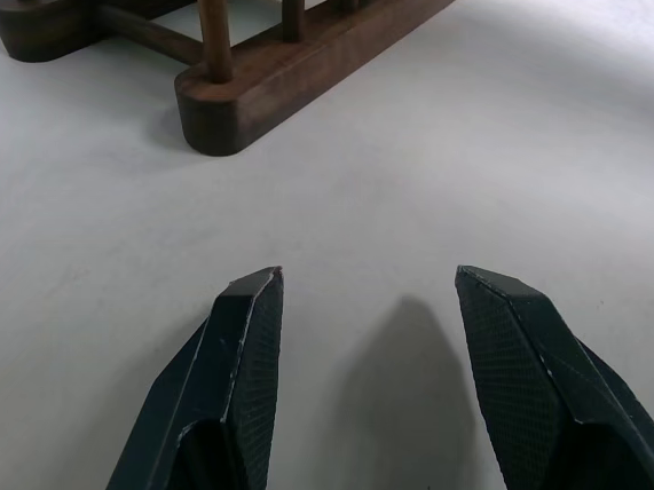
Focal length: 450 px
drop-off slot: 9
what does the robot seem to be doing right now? unclear, gripper is open and empty
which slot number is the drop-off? the drop-off is slot 9.
Can you tell how far the spot at (639, 333) is from the camera in inches? Roughly is fine. Format: JSON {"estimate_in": 4}
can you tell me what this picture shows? an open dark gripper over a pale surface, with part of a dark brown wooden rack with upright pegs at the top.
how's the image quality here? a bit soft and grainy
